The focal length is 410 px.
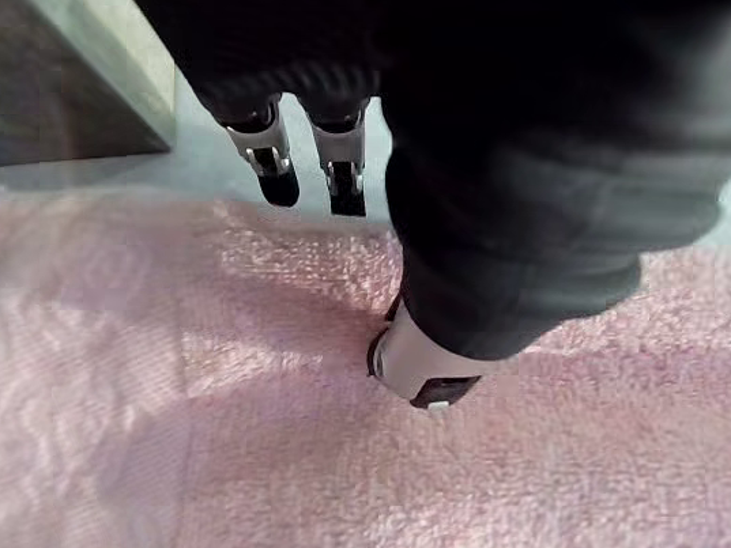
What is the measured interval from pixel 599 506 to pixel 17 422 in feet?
0.584

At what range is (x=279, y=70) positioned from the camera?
8.9 centimetres

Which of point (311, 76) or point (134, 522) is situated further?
point (134, 522)

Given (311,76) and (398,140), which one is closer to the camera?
(398,140)

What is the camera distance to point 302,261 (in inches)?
5.16

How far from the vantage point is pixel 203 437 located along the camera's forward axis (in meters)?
0.132

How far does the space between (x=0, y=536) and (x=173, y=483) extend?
0.054m

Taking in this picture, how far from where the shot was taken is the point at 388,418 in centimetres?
11.5

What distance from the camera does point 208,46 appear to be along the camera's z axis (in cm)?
8.5

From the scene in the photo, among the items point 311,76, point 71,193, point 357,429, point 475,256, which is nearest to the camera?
point 475,256

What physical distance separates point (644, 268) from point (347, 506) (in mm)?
113

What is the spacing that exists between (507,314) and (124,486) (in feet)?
0.437

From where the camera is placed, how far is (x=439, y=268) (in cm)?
7.2

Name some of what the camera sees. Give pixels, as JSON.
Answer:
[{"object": "cloth", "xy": [158, 416]}]

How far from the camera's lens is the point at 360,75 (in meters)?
0.083

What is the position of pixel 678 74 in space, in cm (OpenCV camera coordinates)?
(3.3, -2.1, 4.1)

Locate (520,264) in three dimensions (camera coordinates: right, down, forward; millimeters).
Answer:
(25, -1, 63)

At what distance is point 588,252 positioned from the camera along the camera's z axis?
59 mm
